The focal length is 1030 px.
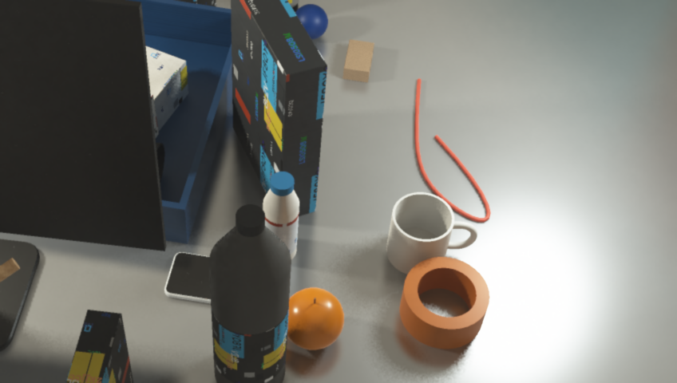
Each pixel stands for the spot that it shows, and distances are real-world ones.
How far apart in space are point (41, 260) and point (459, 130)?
2.099 ft

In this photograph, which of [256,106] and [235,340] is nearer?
[235,340]

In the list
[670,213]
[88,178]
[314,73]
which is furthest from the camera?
[670,213]

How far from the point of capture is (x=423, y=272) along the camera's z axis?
133.0 centimetres

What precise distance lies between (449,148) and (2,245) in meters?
0.651

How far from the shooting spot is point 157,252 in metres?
1.380

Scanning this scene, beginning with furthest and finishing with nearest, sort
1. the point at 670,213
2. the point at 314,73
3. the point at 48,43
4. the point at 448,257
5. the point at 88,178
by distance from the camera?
the point at 670,213 > the point at 448,257 > the point at 314,73 > the point at 88,178 > the point at 48,43

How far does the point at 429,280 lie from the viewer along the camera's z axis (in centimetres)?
135.1

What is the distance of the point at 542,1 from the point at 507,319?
663 mm

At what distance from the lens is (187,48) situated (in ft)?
5.354

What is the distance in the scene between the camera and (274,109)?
1.297 meters

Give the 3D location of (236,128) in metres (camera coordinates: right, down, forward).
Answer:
(-0.150, -0.093, 1.511)

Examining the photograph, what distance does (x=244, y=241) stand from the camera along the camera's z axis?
1.045 m

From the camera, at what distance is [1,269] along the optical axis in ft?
3.146

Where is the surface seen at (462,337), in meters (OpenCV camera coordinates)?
(0.157, 0.184, 1.299)

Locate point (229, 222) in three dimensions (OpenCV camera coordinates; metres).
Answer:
(-0.151, 0.043, 1.421)

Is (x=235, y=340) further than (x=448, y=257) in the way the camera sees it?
No

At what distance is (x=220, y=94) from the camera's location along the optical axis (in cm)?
147.1

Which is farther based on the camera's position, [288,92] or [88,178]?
[288,92]

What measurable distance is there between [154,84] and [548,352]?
0.664 meters

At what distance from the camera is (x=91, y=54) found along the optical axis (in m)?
0.967

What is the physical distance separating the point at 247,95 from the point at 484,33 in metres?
0.497

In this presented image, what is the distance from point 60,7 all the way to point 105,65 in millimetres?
74
